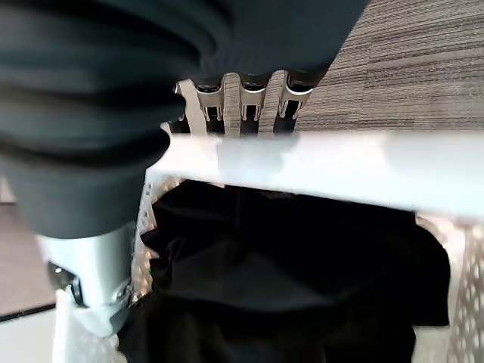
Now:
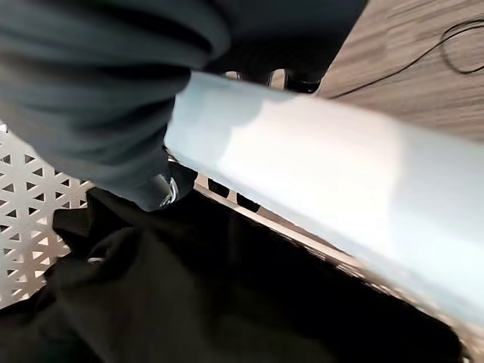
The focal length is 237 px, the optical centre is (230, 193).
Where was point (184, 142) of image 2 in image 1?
moved
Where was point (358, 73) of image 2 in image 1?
out of view
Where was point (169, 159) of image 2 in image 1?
moved
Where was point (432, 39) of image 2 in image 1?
out of view
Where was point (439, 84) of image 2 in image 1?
out of view
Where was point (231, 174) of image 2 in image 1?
moved
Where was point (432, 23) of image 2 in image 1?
out of view
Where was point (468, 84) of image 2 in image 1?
out of view
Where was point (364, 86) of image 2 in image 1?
out of view
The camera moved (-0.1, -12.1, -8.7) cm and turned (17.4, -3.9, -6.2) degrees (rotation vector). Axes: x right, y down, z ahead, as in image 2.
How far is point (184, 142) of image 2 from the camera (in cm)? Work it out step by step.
Match in image 1: it moved, so can't triangulate
Estimated depth ≈ 7.2 cm
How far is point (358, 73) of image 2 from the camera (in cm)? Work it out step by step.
Match in image 1: out of view, so can't triangulate
Estimated depth ≈ 77.7 cm
